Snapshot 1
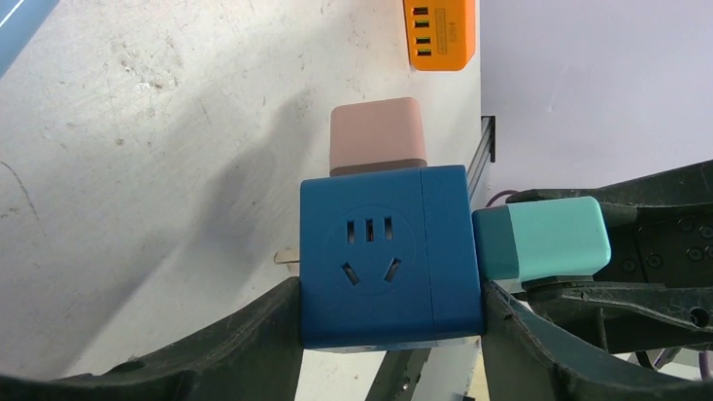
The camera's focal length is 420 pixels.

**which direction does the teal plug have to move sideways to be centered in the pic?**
Left

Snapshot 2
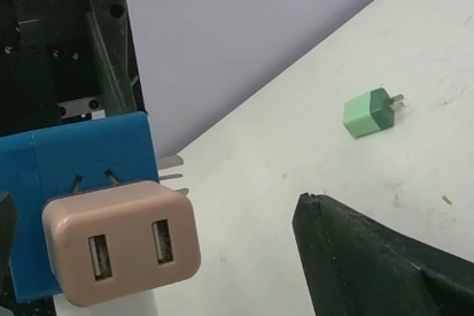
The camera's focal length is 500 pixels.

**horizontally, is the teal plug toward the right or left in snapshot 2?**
Right

